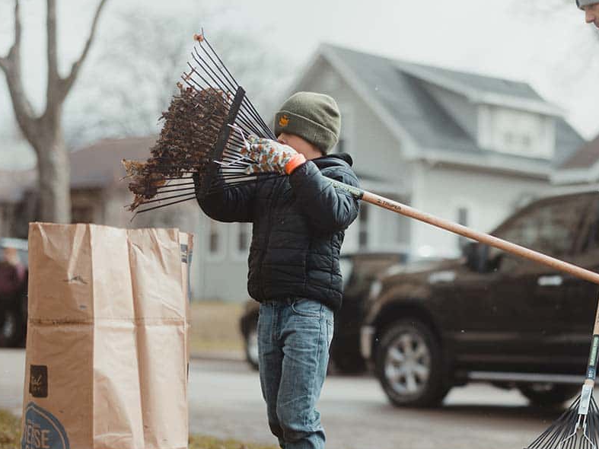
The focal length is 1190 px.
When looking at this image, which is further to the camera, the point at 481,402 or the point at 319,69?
the point at 319,69

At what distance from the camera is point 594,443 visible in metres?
4.63

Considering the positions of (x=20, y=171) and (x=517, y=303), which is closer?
(x=517, y=303)

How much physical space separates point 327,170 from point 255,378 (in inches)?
430

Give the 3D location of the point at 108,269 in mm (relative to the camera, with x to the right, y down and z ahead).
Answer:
(-610, 145, 3863)

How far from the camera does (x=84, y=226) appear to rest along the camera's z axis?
3.82 metres

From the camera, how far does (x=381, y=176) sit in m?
31.0

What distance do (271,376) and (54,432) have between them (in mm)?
926

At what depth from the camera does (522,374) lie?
33.2ft

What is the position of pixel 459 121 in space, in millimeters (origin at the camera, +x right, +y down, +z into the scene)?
(4374, -2827, 32268)

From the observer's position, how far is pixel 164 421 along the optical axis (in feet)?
13.1

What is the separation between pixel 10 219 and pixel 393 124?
19.0 m

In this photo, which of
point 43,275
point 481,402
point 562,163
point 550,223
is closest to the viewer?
point 43,275

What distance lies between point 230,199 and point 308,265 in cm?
38

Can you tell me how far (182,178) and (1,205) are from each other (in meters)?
40.5

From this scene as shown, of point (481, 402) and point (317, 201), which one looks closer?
point (317, 201)

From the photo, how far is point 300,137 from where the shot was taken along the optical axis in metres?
4.51

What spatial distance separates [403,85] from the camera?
32.9m

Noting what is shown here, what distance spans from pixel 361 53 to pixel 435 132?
12.6 feet

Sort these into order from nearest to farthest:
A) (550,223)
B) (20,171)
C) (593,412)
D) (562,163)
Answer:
(593,412)
(550,223)
(562,163)
(20,171)

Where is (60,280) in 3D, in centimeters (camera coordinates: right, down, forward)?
(-75, 18, 381)

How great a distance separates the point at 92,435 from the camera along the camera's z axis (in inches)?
148

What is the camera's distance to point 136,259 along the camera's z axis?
13.0 feet
